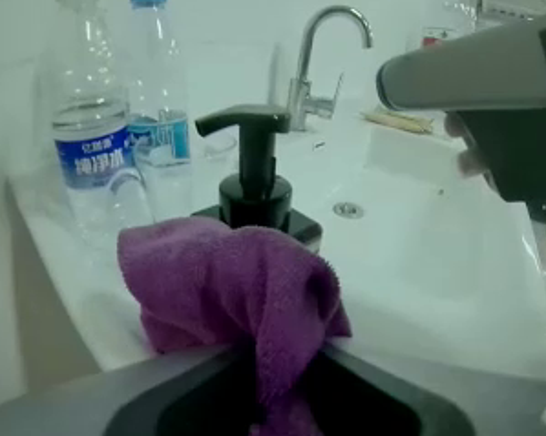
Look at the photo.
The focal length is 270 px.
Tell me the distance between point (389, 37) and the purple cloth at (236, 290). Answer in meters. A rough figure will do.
about 1.27 meters
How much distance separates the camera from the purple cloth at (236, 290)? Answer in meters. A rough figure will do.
about 0.10 meters
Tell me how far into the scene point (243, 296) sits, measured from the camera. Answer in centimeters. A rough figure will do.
about 10 centimeters
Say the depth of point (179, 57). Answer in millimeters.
about 371 millimeters
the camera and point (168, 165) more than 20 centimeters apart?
yes
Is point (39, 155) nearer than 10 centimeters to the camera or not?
no
